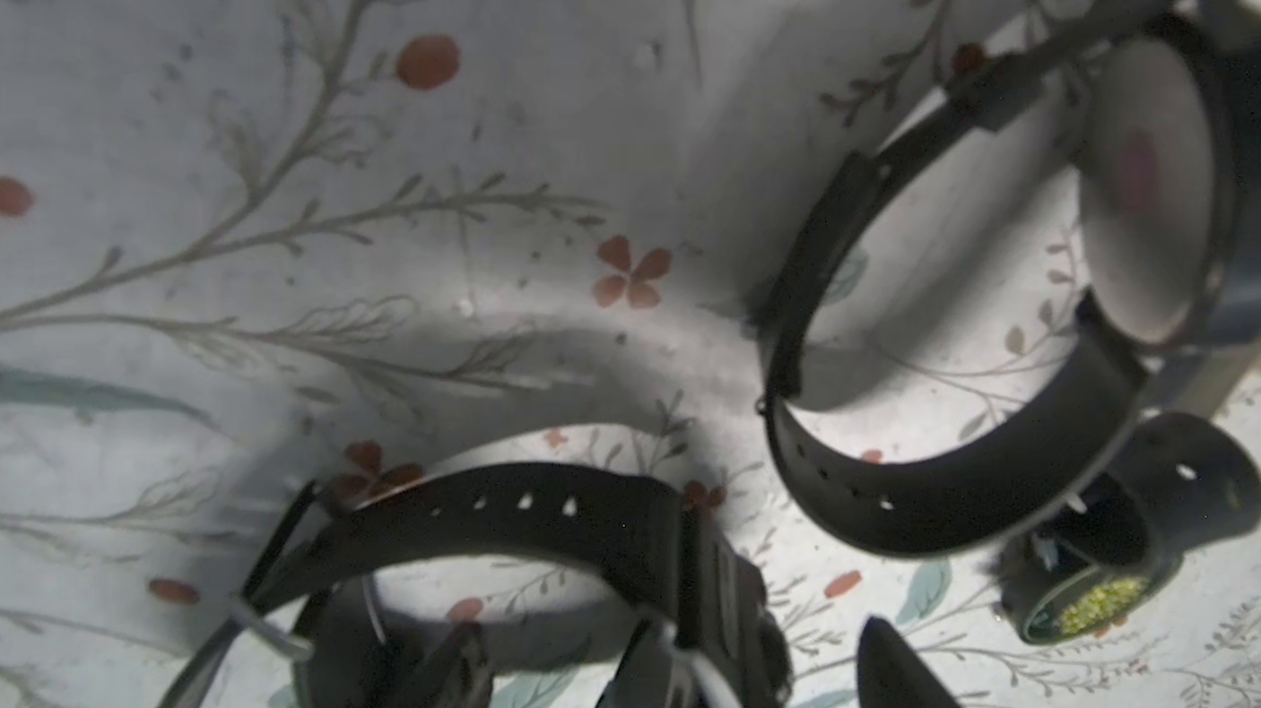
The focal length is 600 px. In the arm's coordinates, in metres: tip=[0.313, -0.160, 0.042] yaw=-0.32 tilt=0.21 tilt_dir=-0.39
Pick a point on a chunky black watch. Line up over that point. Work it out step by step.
Chunky black watch: at (699, 608)
Spot straight below the gripper: (665, 649)
Offset right in the picture ≈ 0.005 m
Offset up in the picture ≈ 0.014 m
Picture right, in the arm's axes = (cos(yaw), sin(yaw)) = (cos(-0.32), sin(-0.32)) = (0.949, -0.315)
Picture up, in the arm's axes = (-sin(yaw), cos(yaw)) = (0.315, 0.949)
Move = offset right × picture right + offset up × picture up = 0.005 × (0.949, -0.315) + 0.014 × (0.315, 0.949) = (0.009, 0.012) m
New position = tip + move = (0.313, -0.160) + (0.009, 0.012) = (0.322, -0.148) m
Length of the move = √(0.009² + 0.012²) = 0.015 m
Lined up before moving (within 0.02 m)? 0.015 < 0.02, so yes
